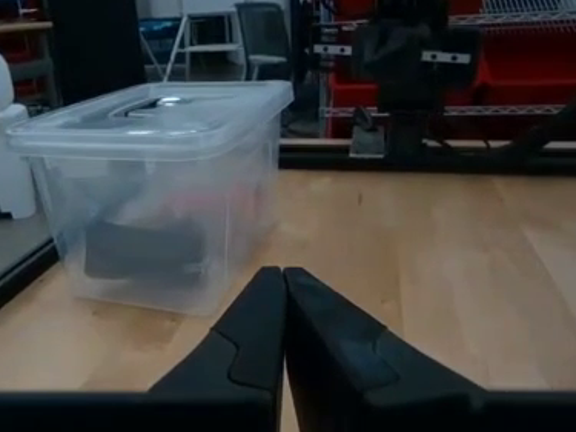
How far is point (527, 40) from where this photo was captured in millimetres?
2050

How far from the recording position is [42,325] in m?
0.403

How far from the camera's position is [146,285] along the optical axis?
0.419 meters

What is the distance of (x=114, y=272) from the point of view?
0.419 meters

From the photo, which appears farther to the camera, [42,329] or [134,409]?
[42,329]

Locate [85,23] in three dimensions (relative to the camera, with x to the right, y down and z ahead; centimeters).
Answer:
(-173.9, -164.5, 405.4)

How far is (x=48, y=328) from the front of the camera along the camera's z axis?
399 mm

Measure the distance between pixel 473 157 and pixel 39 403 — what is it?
758mm

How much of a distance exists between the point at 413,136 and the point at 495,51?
157.2cm

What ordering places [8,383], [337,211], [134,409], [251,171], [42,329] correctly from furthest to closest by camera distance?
[337,211]
[251,171]
[42,329]
[8,383]
[134,409]

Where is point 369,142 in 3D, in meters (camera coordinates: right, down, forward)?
(0.126, -0.117, 0.801)

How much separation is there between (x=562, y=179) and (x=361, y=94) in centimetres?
124.8

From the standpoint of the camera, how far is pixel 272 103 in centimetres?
45.9

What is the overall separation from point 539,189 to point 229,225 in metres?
0.447

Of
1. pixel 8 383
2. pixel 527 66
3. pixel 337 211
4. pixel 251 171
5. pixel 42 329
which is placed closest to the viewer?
pixel 8 383

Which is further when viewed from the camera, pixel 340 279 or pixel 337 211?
pixel 337 211

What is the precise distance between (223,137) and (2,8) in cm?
494.1

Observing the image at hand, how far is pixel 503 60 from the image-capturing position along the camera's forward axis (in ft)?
6.777

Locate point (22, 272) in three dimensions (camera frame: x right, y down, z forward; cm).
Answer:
(-25.9, 5.6, 46.0)

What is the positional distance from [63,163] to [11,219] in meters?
2.565

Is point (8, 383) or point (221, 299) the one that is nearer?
point (8, 383)

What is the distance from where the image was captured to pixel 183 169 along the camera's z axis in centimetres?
36.0

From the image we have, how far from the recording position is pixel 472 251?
20.39 inches
